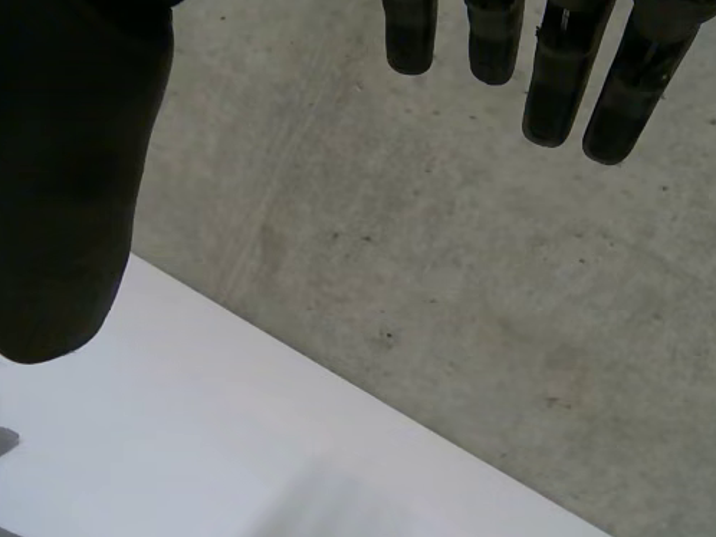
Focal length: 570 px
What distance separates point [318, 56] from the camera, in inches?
It's 25.7 inches away.

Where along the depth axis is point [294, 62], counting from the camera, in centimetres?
Looks like 66.2 centimetres.

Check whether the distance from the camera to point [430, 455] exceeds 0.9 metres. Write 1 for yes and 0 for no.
0

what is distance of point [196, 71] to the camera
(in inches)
It's roughly 27.5 inches from the lens.

